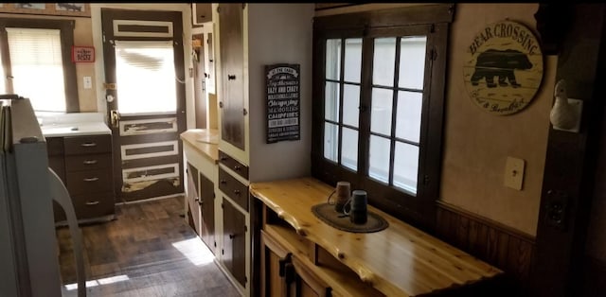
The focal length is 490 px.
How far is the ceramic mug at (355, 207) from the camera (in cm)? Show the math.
Opposite edges: (356, 189), (356, 224)
Actual size ≈ 16.5 cm
Size in the image = 224 - 189 = 35 px
Depth = focal length × actual size / size in the image = 490 × 16.5 / 35 = 231.0 cm
